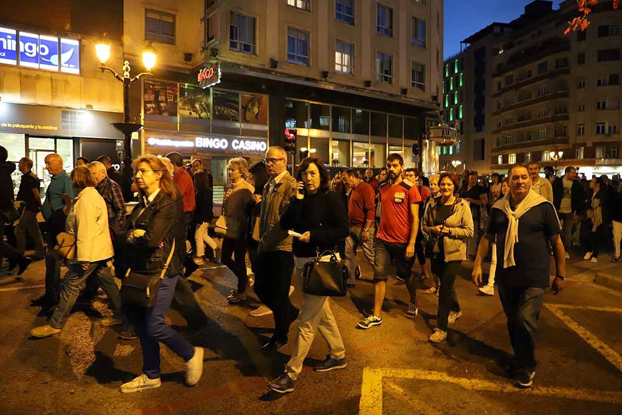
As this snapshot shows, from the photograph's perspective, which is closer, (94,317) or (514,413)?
(514,413)

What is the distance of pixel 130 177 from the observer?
12.7 m

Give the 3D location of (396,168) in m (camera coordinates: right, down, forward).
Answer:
(1.04, -0.47, 5.45)

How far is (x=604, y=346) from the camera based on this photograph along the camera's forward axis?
4.84 meters

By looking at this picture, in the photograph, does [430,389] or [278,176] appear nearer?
[430,389]

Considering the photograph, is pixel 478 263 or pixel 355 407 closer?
pixel 355 407

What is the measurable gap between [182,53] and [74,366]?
18413mm

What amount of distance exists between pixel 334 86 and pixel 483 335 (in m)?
20.7

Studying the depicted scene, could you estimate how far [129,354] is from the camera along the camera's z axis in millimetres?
4496

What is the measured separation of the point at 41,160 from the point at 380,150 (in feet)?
60.9

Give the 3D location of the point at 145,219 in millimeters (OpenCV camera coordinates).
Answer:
(-1284, 96, 3479)

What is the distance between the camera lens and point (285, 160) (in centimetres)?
451

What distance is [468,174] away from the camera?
34.9ft

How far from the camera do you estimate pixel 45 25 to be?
669 inches

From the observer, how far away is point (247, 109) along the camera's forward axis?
874 inches

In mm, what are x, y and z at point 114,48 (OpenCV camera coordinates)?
(-8046, -6508, 18359)

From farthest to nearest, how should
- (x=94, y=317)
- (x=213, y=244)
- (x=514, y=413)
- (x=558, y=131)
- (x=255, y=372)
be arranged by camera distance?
(x=558, y=131)
(x=213, y=244)
(x=94, y=317)
(x=255, y=372)
(x=514, y=413)

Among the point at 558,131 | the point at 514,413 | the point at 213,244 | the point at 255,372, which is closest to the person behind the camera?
the point at 514,413

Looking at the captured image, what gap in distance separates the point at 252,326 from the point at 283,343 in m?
0.79

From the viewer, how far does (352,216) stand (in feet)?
23.2

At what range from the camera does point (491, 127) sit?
7562 cm

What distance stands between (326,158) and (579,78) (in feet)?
159

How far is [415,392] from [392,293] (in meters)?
3.17
